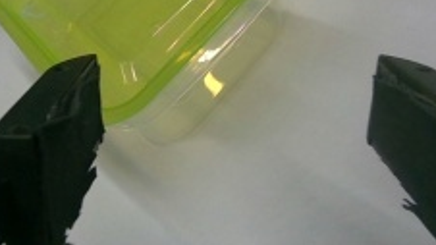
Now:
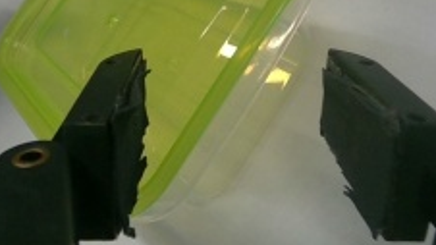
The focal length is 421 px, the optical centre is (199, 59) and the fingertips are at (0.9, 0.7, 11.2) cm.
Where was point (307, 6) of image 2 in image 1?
out of view
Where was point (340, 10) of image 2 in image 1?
[307, 0]
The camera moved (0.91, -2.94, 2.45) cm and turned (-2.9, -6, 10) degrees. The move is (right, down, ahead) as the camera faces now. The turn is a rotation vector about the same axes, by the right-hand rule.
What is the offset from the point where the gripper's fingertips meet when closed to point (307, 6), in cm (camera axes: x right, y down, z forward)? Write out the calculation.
Same point in image 1: out of view, so can't triangulate
Depth ~ 18.0 cm
Right of the camera = (x - centre x) * depth / focal length = (307 - 199) * 18.0 / 421 = 4.6 cm
Down from the camera = (y - centre y) * depth / focal length = (6 - 59) * 18.0 / 421 = -2.3 cm
Offset = (right, down, depth) - fingertips = (4.6, -2.3, 18.0) - (0.9, 0.7, 11.2) = (3.7, -3.0, 6.8) cm
Would closing now pinch that exact spot? no
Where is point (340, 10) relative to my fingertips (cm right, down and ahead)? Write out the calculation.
Same point in image 1: (307, 0)
Lens distortion: small
With the camera's turn undone = (307, 0) rotated by (2.9, 6, -10) degrees = (342, -47)
Disparity in y = -47 - 10 = -57 px
Pixels from centre = -47 - 59 = -106 px
Depth = (focal length * move down - pixels from centre * move ahead) / disparity = (421 * (-2.94) - (-106) * 2.45) / (-57) = (-1237.74 - (-259.7)) / (-57) = -978.04 / (-57) = 17.2 cm
Right of the camera = (x - centre x) * depth / focal length = (340 - 199) * 17.2 / 421 = 5.8 cm
Down from the camera = (y - centre y) * depth / focal length = (10 - 59) * 17.2 / 421 = -2.0 cm
Offset = (right, down, depth) - fingertips = (5.8, -2.0, 17.2) - (0.9, 0.7, 11.2) = (4.9, -2.7, 6.0) cm
Would closing now pinch that exact spot? no
